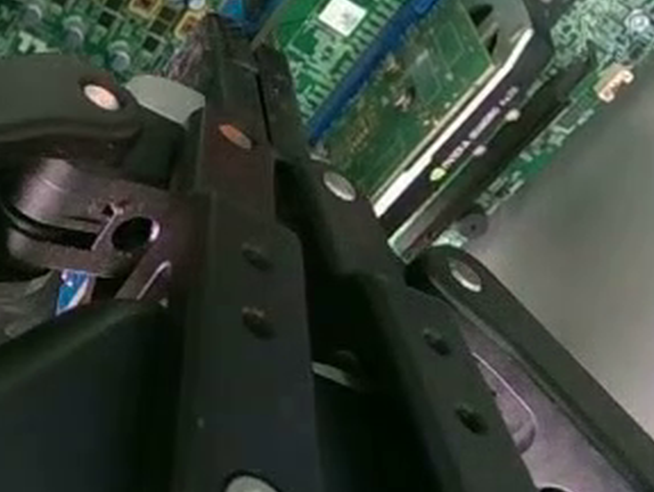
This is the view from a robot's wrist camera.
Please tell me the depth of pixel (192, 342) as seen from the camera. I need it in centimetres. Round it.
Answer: 8 centimetres
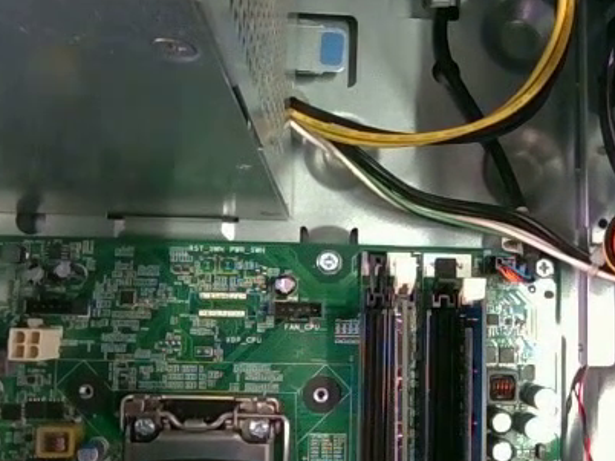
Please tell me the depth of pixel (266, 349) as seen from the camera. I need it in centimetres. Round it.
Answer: 20 centimetres
